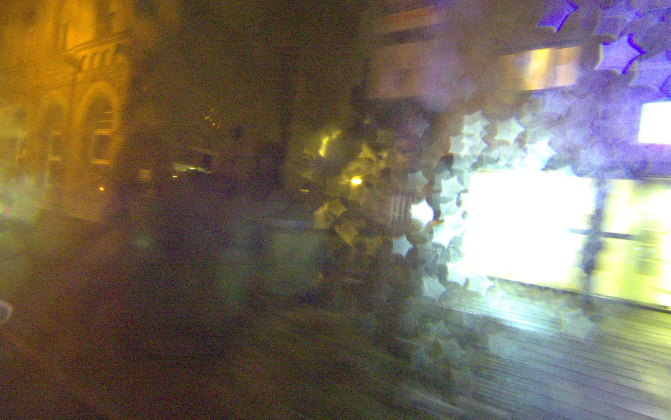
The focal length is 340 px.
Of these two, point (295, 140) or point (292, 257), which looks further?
point (295, 140)

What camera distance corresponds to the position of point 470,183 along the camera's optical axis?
963 centimetres

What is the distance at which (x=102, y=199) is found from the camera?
9643 millimetres

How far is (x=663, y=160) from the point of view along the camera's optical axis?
7.58 meters

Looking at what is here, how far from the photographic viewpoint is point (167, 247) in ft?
10.2

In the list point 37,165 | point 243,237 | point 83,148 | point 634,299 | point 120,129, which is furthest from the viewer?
point 37,165

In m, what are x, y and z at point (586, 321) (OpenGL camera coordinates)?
(4.33, -1.70, -6.00)

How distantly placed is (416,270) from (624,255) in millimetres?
4783

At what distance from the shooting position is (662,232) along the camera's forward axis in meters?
7.57

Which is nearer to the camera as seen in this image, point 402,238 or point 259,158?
point 402,238

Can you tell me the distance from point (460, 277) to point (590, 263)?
3.44 meters

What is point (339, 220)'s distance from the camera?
47.8 feet

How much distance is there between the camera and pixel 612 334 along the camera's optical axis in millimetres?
5451

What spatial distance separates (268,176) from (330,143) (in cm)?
478

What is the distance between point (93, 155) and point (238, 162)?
186 inches

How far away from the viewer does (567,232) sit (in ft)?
27.6

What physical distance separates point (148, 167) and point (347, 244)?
8.14 metres

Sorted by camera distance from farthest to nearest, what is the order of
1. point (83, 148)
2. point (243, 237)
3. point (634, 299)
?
point (83, 148), point (634, 299), point (243, 237)

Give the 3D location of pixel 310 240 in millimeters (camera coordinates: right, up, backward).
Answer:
(-398, -297, -5090)

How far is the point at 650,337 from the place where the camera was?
548cm

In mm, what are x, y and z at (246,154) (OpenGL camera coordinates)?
(-3644, 2498, -13840)

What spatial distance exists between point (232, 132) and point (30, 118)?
8.03 metres

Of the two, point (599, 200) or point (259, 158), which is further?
point (259, 158)
